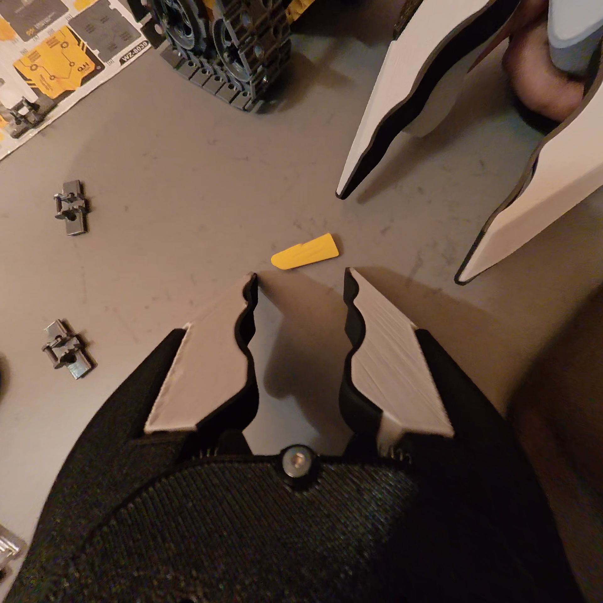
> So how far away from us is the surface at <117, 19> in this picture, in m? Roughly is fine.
about 0.19 meters
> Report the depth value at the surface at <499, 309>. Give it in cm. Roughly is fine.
about 15 centimeters
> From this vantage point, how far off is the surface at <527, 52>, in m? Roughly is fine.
about 0.12 meters
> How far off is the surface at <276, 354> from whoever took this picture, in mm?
about 148 millimeters
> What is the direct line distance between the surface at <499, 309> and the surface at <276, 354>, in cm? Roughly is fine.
about 13 centimeters
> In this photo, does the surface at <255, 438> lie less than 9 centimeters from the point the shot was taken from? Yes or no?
no
